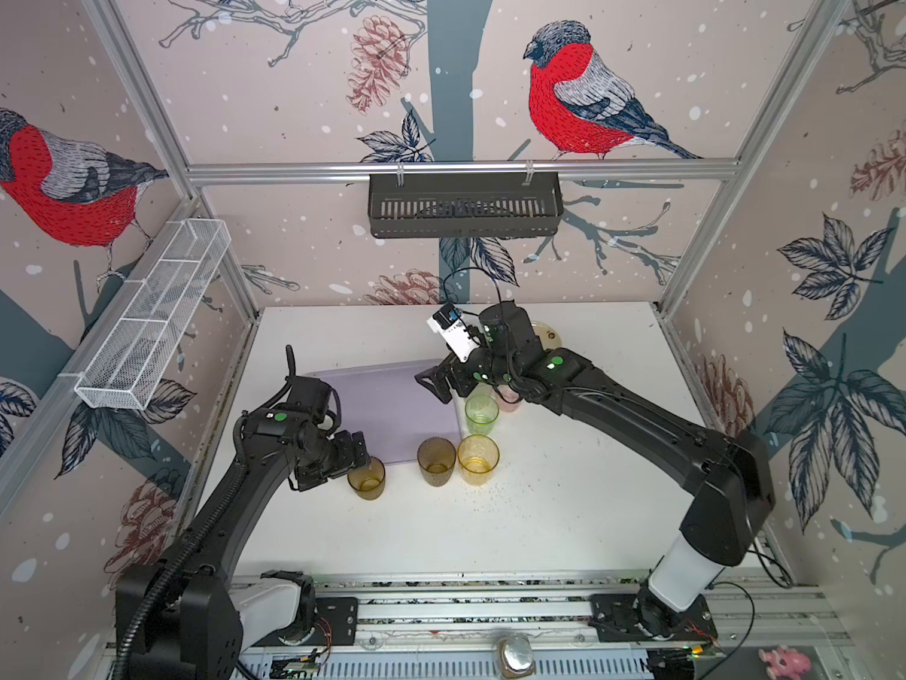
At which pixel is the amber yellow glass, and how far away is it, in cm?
(477, 455), 92.9 cm
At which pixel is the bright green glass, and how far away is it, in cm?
(480, 412), 98.9 cm
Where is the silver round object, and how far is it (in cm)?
(513, 659), 62.3 cm
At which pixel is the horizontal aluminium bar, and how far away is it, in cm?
(369, 172), 92.6 cm
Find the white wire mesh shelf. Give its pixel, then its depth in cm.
(151, 312), 79.7 cm
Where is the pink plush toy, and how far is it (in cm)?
(784, 662), 68.3 cm
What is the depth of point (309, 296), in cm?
123.1
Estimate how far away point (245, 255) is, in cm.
112.8
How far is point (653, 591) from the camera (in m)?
0.638
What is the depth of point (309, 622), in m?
0.671
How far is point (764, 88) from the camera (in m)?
0.838
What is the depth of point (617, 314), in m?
1.216
